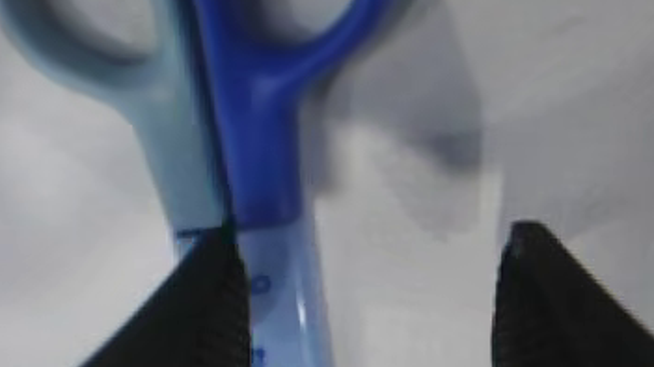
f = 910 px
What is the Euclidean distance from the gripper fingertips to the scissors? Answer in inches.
1.1 in.

